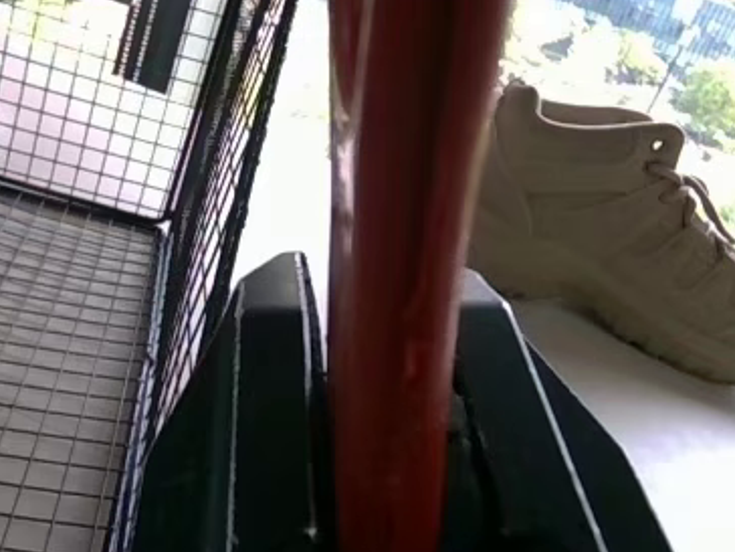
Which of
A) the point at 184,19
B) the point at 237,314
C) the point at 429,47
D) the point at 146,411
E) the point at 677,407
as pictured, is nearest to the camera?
the point at 429,47

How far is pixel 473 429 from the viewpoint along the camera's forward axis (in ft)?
0.22

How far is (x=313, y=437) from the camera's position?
0.07 meters

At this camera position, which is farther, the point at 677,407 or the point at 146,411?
the point at 677,407

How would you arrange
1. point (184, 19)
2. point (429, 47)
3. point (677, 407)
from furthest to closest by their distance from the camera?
point (184, 19) > point (677, 407) > point (429, 47)

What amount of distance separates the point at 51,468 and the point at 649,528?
23.0 cm

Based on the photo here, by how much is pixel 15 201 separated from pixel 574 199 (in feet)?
1.00

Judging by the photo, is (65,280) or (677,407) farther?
(677,407)

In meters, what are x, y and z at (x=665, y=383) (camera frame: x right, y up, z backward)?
(0.171, -0.060, -0.493)

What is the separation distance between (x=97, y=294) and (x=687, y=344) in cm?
34.7

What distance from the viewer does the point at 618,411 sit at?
44.5 centimetres

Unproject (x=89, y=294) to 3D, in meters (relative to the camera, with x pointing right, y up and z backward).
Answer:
(-0.121, -0.008, -0.340)

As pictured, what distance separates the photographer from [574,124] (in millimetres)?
459

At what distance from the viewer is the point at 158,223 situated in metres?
0.41

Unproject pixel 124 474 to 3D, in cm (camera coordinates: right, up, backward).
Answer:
(-8.1, -6.6, -26.6)

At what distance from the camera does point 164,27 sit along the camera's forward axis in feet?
2.35

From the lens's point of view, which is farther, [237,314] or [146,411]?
[146,411]

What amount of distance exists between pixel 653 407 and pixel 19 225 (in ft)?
1.14

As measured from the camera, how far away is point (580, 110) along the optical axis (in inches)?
19.33

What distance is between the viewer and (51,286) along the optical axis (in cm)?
33.5

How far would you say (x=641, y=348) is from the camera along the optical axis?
0.52 m

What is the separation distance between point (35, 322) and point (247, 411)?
27.5 cm

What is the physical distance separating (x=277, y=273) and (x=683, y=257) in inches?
17.33
